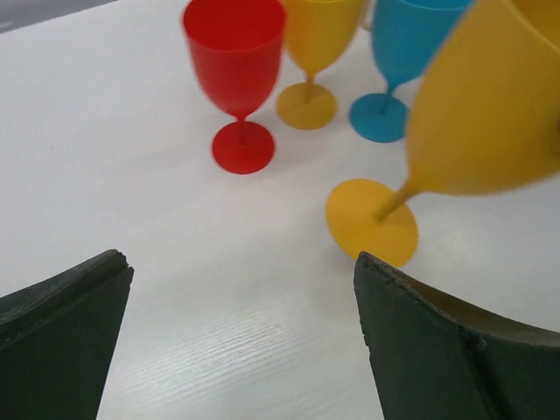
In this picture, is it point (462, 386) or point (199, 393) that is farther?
point (199, 393)

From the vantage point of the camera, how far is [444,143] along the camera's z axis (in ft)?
0.575

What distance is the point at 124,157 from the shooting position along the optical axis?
43.2 centimetres

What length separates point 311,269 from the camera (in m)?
0.374

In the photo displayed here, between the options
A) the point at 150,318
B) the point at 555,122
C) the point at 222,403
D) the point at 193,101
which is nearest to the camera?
the point at 555,122

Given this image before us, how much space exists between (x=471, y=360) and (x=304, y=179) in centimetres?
35.6

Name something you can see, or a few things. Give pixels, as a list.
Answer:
- wine glass (488, 114)

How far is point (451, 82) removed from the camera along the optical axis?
0.538 feet

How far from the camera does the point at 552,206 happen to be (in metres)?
0.411

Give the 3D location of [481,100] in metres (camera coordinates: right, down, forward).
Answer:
(0.078, -0.043, 0.154)

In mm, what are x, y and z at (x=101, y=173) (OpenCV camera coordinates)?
(-206, -42, 421)

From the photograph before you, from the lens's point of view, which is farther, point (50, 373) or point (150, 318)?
point (150, 318)

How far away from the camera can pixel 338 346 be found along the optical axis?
342 mm

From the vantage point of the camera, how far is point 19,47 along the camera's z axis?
519 mm

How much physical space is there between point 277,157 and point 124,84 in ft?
0.766

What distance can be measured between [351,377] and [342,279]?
0.087 meters

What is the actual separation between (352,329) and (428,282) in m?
0.088

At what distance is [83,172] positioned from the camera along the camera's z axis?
1.381 ft
